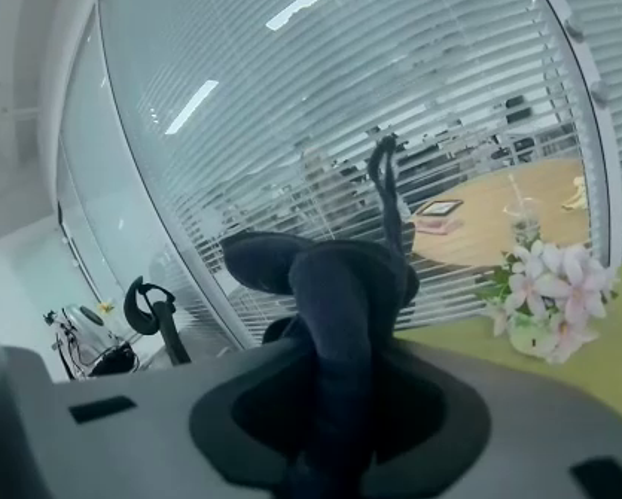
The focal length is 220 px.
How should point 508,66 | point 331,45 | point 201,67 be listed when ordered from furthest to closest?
point 201,67 → point 331,45 → point 508,66

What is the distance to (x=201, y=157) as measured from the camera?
0.524 m

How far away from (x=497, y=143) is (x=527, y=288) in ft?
0.720

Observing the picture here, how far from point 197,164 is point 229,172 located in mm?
120

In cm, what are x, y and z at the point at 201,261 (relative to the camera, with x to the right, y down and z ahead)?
(-36.1, 4.3, 72.1)

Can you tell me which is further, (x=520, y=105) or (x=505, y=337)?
(x=505, y=337)

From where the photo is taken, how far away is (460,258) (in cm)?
35.5

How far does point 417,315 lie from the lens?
44.0 centimetres

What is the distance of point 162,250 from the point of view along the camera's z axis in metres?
0.782

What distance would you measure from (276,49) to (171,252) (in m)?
0.701

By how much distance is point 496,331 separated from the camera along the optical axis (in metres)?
0.244

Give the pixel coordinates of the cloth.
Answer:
[337, 294]

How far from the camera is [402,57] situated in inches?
10.04

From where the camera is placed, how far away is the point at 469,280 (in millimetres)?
357

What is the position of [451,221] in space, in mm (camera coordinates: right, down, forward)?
(240, -45, 338)

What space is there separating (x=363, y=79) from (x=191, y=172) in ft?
1.622

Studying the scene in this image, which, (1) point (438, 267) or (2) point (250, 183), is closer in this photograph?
(1) point (438, 267)

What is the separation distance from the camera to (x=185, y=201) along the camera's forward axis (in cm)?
62.8
